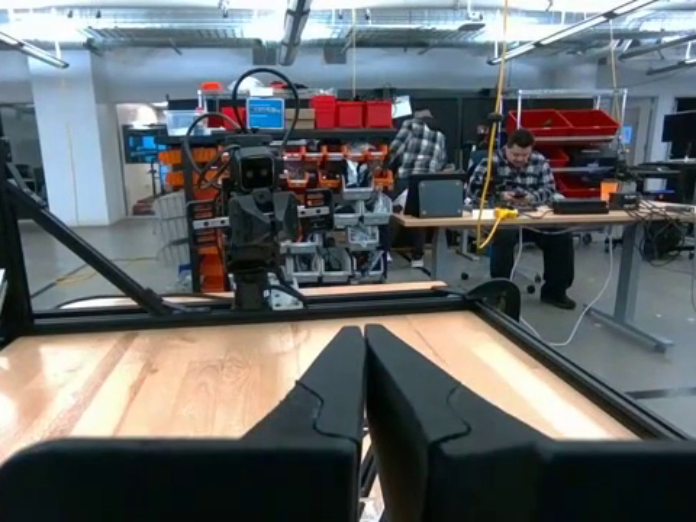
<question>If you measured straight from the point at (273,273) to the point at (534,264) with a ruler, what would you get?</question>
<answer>Roughly 347.1 centimetres.</answer>
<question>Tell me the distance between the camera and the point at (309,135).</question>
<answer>Roughly 220.4 centimetres.</answer>
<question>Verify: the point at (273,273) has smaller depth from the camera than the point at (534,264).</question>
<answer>Yep.</answer>
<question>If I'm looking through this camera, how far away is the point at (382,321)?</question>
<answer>Roughly 74.6 centimetres.</answer>
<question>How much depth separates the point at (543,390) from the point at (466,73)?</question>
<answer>Roughly 436.3 centimetres.</answer>
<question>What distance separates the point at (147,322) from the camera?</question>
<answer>Roughly 70.8 centimetres.</answer>
